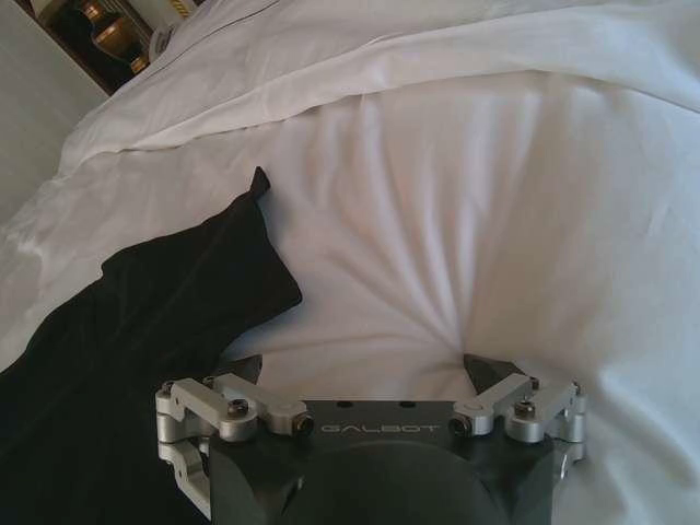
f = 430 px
> Checking: how far is the spot at (132, 168) from my camera right now?
Around 620 mm.
> Checking: how far is the spot at (366, 92) from my camera right now?
Around 324 mm.
> Checking: how far is the spot at (614, 24) from my camera right now?
Around 214 mm.
> Checking: how far is the spot at (570, 258) from my camera right now?
Around 177 mm.
> Checking: how far is the spot at (587, 117) from my camera right now?
Around 211 mm.
> Checking: how far is the spot at (548, 35) from my camera right now?
Around 228 mm.
> what is distance of the spot at (27, 247) to the camera
I'd estimate 700 mm.
